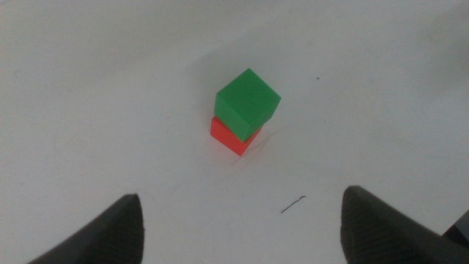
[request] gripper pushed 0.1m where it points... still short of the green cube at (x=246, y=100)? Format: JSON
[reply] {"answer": true}
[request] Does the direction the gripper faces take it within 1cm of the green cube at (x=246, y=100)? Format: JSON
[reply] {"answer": false}
